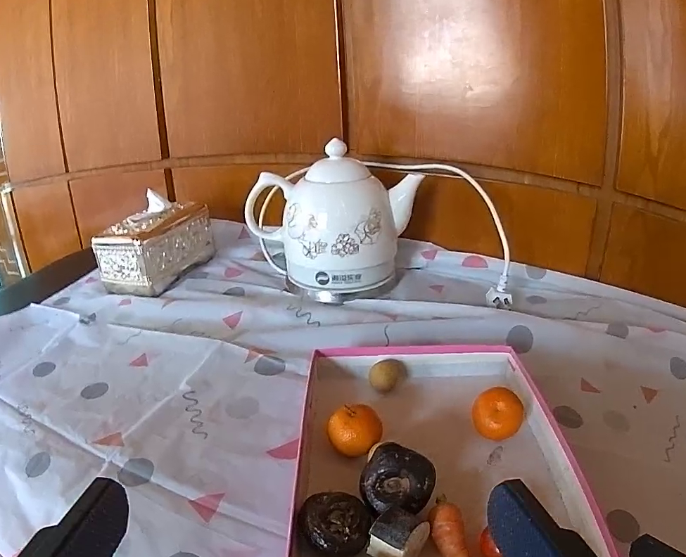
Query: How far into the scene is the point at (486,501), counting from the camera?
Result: roughly 0.254 metres
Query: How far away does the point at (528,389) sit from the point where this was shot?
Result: roughly 0.334 metres
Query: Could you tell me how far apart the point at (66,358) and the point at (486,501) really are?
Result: roughly 0.473 metres
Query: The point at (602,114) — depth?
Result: roughly 0.484 metres
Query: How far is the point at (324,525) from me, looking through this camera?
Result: roughly 0.209 metres
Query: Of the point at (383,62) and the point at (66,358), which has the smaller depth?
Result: the point at (66,358)
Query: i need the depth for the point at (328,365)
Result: roughly 0.388 metres
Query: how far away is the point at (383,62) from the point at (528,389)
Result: roughly 0.488 metres
